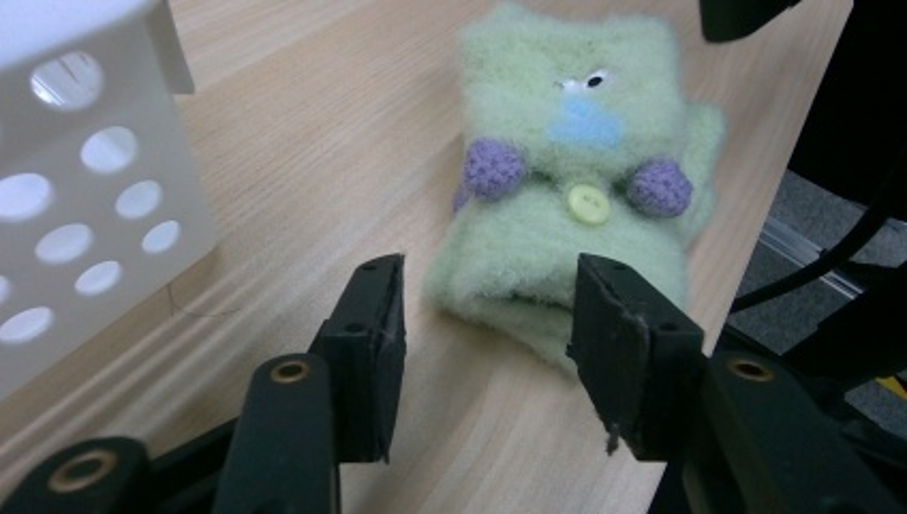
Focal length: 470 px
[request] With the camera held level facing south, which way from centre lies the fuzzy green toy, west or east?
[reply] West.
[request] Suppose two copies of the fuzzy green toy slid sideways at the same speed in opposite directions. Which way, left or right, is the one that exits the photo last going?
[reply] Left.
